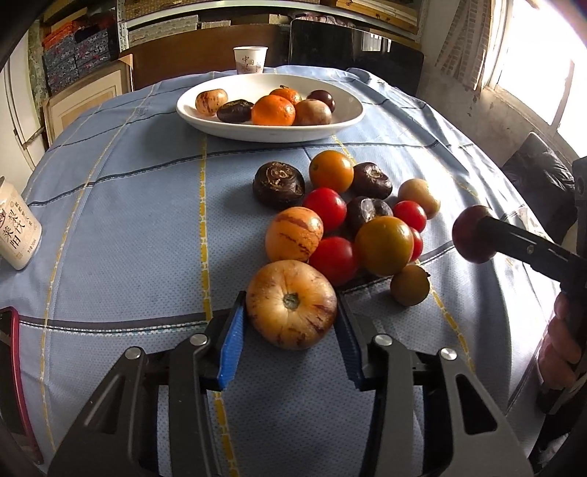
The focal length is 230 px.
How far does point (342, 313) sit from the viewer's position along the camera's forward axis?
0.10m

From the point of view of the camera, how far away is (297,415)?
9.3cm

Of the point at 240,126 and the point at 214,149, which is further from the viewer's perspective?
the point at 214,149

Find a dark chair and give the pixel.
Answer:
(352, 44)

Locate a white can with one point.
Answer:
(16,228)

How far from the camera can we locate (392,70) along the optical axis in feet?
3.47

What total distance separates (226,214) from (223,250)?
0.03 meters

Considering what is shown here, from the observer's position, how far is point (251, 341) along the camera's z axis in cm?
11.8

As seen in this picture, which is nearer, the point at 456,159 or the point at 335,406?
the point at 335,406

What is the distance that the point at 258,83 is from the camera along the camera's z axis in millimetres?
332

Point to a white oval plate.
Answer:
(198,117)

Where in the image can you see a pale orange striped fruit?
(291, 304)

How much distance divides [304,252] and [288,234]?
1.3cm

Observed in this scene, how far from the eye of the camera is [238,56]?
13.51 inches

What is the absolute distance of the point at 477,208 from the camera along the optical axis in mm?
111

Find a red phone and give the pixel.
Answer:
(14, 367)

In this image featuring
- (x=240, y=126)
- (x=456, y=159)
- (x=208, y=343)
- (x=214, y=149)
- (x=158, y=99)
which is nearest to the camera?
(x=208, y=343)

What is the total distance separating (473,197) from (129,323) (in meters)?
0.38

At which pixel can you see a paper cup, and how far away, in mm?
[250,59], 349 mm

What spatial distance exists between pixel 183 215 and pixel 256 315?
0.361 feet

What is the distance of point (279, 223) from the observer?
12.7 cm

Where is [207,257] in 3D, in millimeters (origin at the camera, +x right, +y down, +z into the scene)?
(-57, 10, 148)

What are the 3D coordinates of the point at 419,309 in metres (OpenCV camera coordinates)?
(0.091, 0.048, 0.136)
